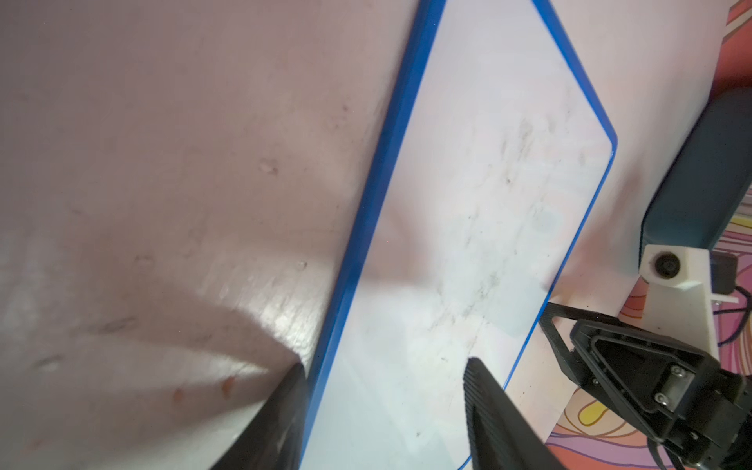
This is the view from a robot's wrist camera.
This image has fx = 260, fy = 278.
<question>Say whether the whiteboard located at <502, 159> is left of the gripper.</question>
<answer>Nope.</answer>
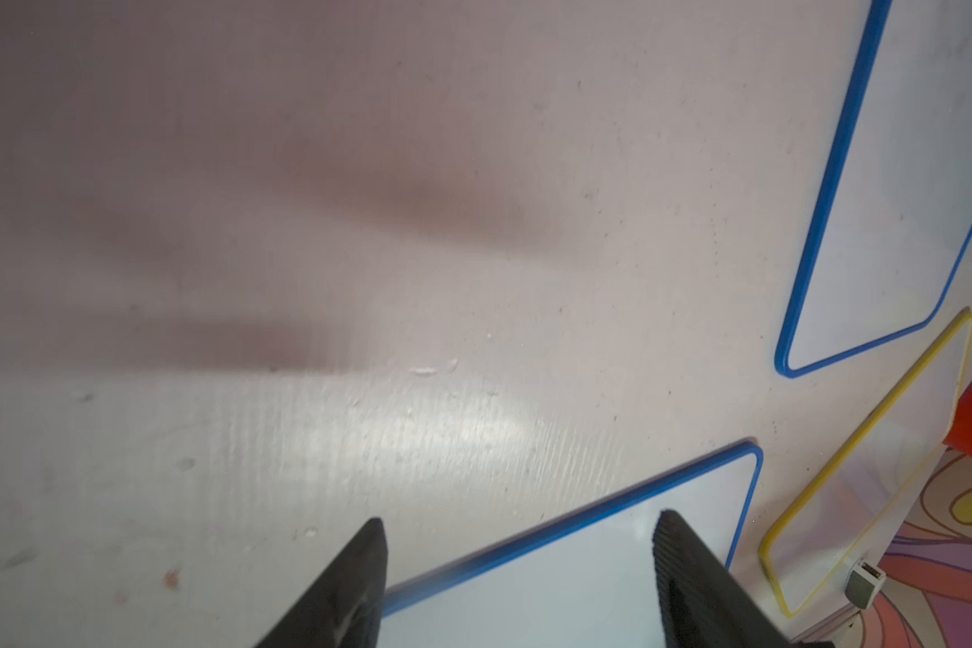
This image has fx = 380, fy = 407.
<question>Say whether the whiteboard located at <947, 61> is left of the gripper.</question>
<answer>Nope.</answer>
